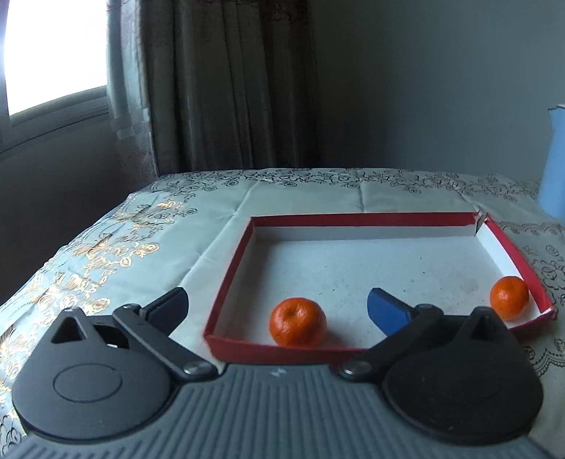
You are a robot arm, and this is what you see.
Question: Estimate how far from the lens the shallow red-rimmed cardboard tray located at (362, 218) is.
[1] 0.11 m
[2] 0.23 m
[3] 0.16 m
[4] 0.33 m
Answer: 4

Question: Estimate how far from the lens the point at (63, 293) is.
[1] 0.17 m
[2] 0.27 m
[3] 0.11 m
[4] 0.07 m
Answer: 2

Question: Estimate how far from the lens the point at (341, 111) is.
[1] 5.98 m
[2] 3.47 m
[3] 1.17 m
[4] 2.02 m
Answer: 3

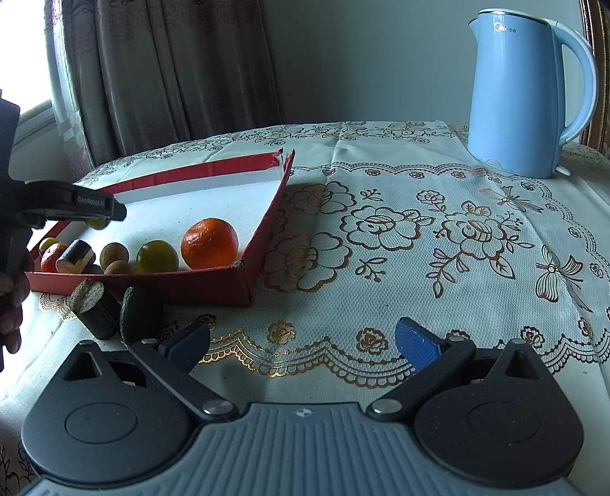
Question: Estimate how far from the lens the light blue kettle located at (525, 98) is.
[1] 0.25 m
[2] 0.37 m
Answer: 1

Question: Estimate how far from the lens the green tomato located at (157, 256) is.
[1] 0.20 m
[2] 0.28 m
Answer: 1

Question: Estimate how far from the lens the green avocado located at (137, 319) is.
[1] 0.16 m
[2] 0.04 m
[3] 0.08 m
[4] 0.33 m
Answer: 1

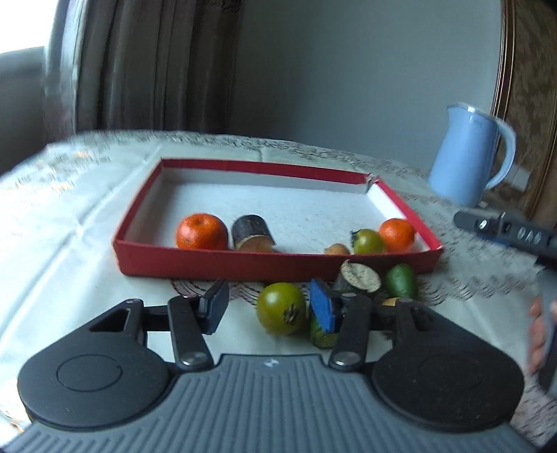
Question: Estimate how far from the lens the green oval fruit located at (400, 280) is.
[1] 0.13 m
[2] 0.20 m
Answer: 2

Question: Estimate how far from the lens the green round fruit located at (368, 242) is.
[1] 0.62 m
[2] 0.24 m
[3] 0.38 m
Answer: 2

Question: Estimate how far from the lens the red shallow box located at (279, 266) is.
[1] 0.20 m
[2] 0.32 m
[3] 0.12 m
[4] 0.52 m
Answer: 1

